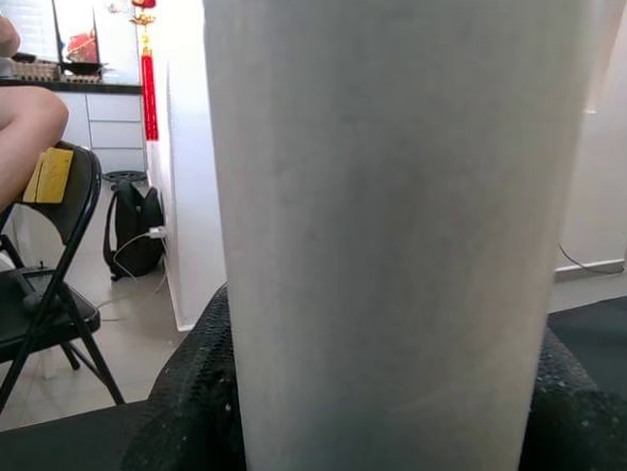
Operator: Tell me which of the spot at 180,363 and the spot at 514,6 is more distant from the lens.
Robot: spot at 180,363
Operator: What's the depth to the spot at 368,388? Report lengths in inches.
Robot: 2.1
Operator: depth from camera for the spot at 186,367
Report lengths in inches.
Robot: 2.5
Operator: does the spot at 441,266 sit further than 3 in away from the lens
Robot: no
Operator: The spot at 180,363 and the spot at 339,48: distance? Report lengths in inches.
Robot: 1.9
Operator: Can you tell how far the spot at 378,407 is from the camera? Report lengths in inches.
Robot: 2.1
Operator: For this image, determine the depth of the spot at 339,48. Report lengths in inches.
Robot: 1.7
